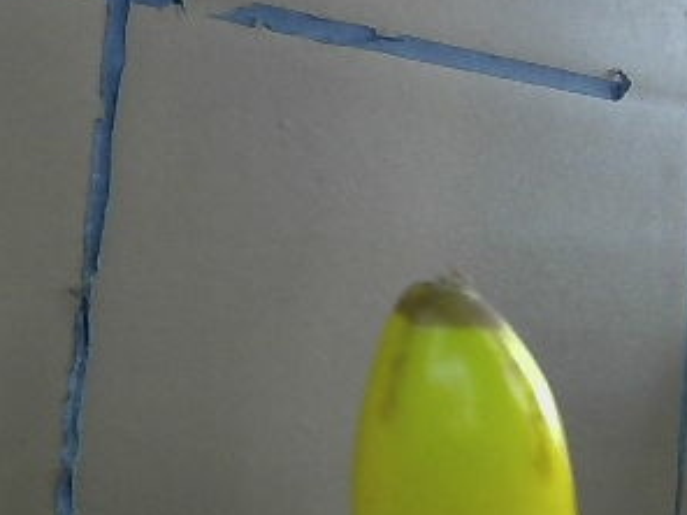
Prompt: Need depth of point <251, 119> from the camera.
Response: Approximately 0.417 meters.

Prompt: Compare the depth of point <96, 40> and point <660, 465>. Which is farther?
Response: Point <660, 465>.

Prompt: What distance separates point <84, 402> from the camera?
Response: Approximately 0.382 meters.

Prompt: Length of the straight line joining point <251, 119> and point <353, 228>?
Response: Approximately 0.071 meters.

